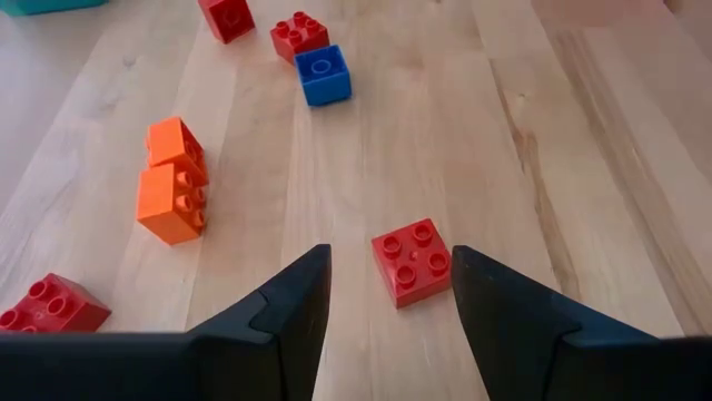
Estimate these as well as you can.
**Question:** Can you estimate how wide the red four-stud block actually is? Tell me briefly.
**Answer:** Best guess: 3.2 cm.

